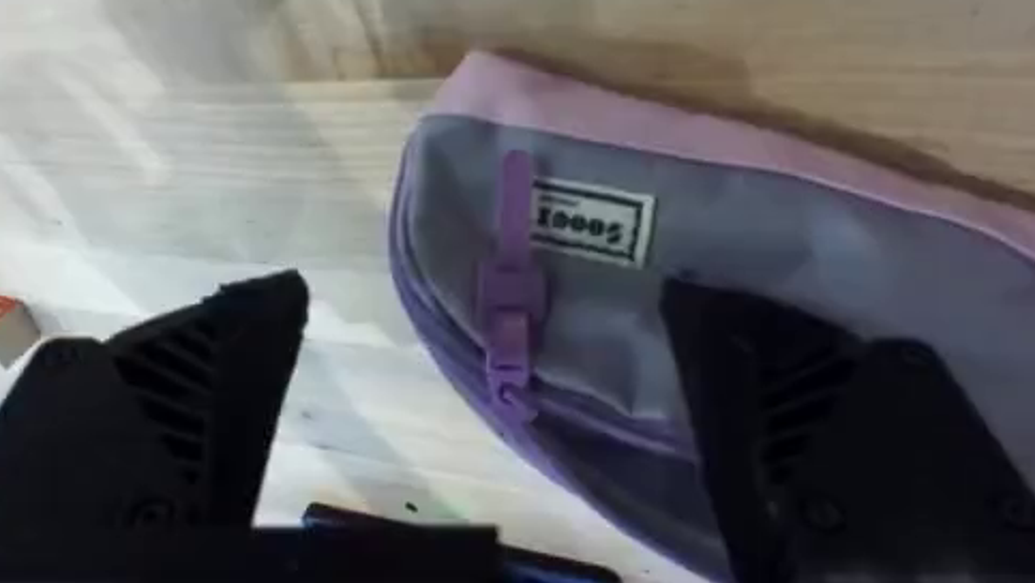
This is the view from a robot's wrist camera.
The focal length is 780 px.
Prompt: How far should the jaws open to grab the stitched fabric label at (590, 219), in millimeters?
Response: ~19 mm

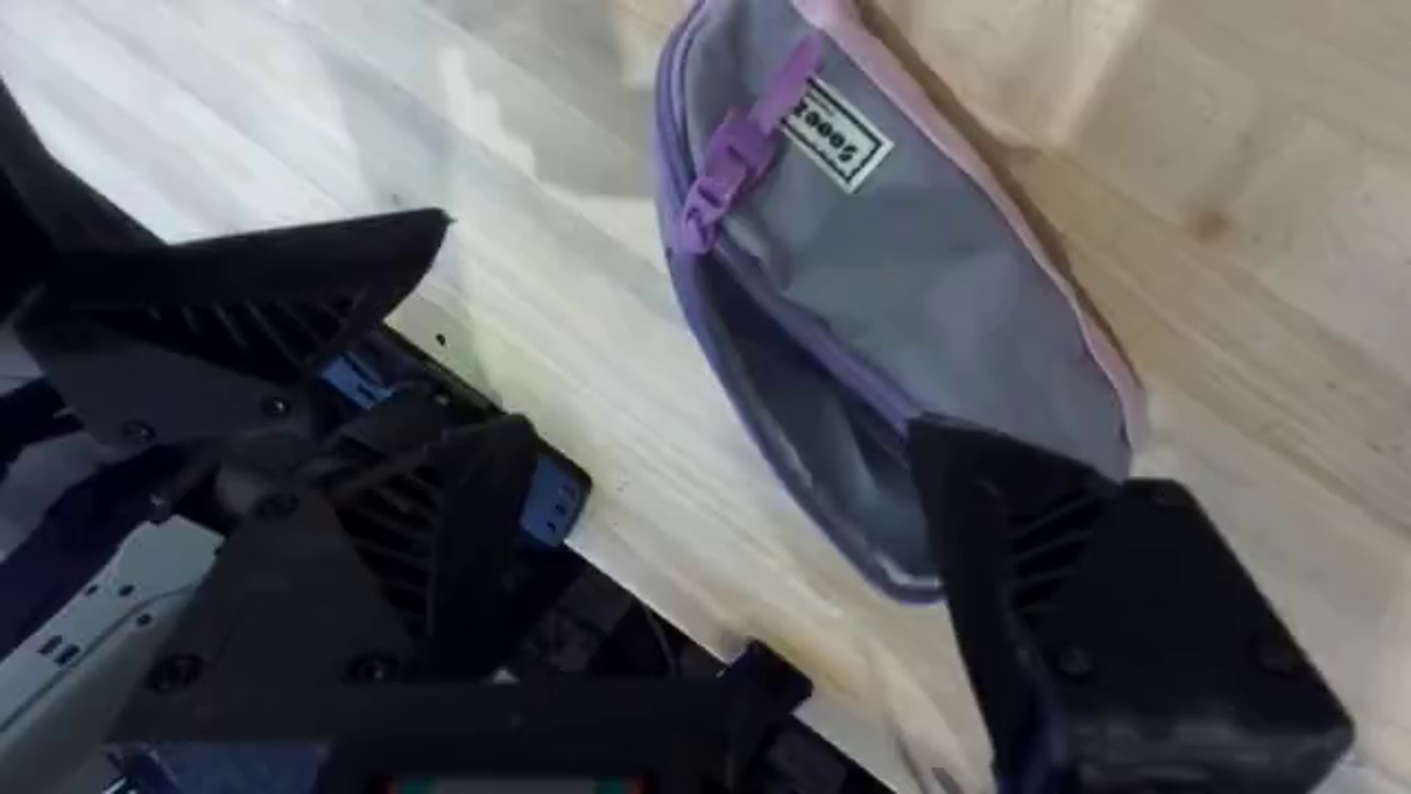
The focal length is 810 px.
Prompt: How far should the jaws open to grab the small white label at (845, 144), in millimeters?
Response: ~19 mm

